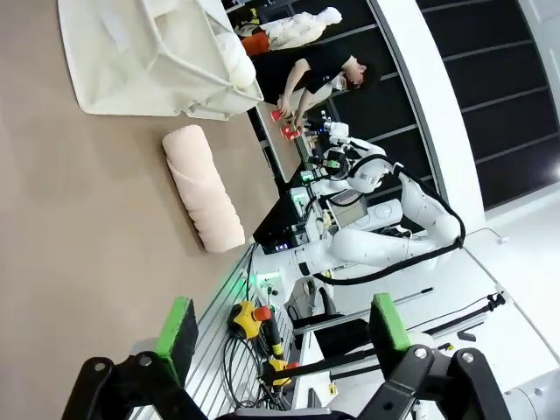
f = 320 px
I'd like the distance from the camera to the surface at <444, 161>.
Roughly 142.6 in from the viewpoint.

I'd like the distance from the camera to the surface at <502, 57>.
Roughly 126.3 in from the viewpoint.

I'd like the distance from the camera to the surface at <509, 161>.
Roughly 140.3 in from the viewpoint.

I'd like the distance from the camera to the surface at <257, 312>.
Roughly 31.9 in from the viewpoint.

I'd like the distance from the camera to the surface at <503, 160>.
Roughly 140.9 in from the viewpoint.

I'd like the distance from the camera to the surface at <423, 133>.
Roughly 146.2 in from the viewpoint.

